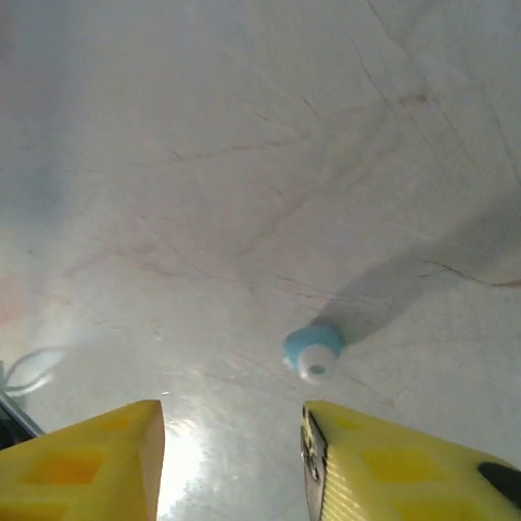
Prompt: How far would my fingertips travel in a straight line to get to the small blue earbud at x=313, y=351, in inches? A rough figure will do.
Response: Roughly 2 inches.

